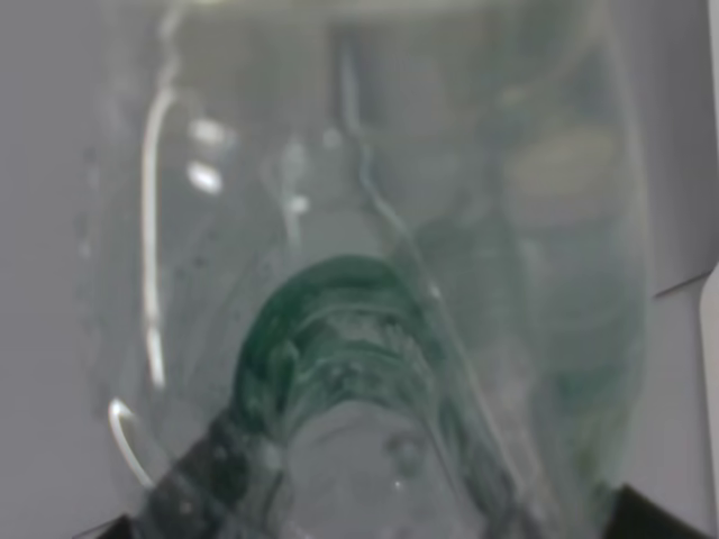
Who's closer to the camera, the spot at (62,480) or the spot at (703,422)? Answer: the spot at (62,480)
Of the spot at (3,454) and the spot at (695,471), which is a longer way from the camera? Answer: the spot at (695,471)
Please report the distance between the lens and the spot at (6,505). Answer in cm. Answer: about 32.8 cm
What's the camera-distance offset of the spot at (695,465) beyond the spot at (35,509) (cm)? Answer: about 16.8 cm
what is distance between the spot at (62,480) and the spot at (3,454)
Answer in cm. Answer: about 3.0 cm
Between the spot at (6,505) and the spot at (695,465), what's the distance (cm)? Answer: about 44.8 cm
